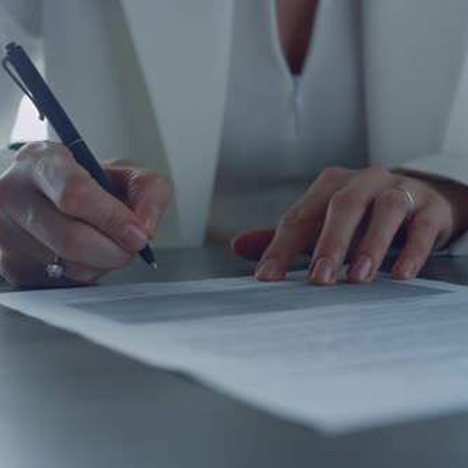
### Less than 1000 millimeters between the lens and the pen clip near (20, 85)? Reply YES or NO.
YES

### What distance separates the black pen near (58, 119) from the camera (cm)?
It's about 63.6 centimeters away.

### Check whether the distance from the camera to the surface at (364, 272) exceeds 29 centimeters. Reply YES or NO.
YES

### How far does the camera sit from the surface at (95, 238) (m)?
Its depth is about 0.612 meters.

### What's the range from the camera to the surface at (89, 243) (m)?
Looks like 0.612 meters.

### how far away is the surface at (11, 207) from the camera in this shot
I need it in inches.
I'd estimate 25.0 inches.

